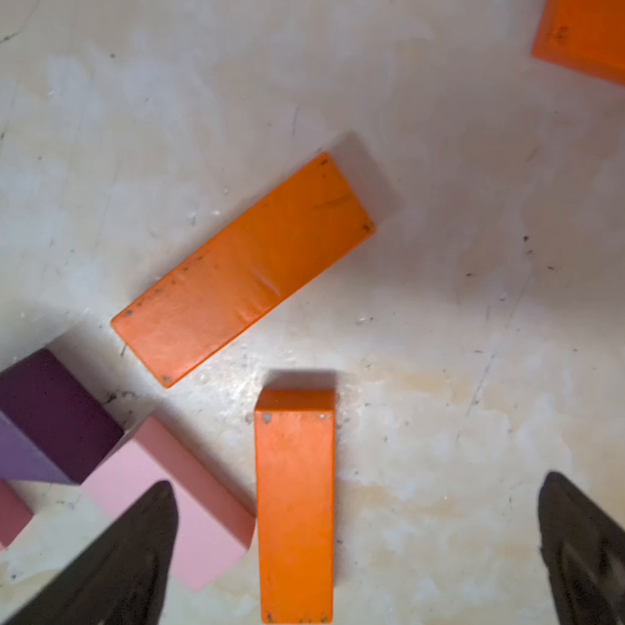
Does the end effector need a leftward or rightward shift to align with the short orange block at pixel <293, 415>?
left
How far in front of the tool tip does the short orange block at pixel <293, 415> sit along the gripper's pointing direction, ignoring sideways offset? Roughly is fine.
2 inches
